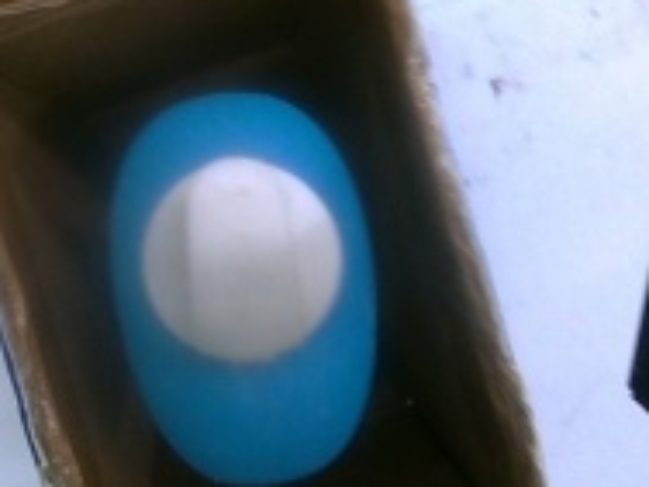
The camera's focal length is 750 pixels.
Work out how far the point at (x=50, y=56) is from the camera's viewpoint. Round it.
18 centimetres.
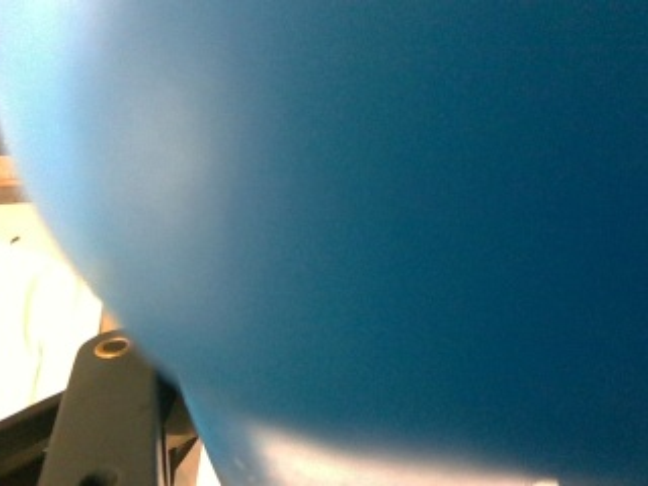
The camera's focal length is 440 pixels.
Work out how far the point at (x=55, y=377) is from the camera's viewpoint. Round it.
33 centimetres.
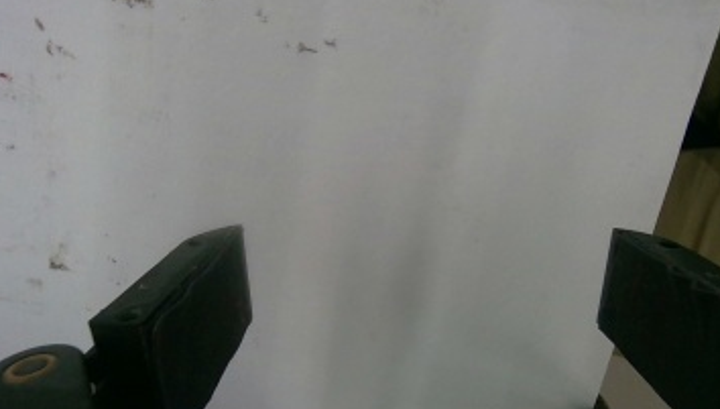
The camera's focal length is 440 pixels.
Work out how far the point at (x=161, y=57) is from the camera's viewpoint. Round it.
18 centimetres.
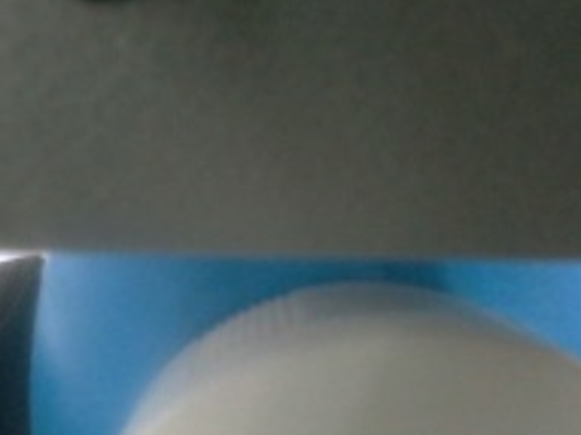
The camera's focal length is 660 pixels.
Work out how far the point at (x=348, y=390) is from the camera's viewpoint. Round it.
6 centimetres.
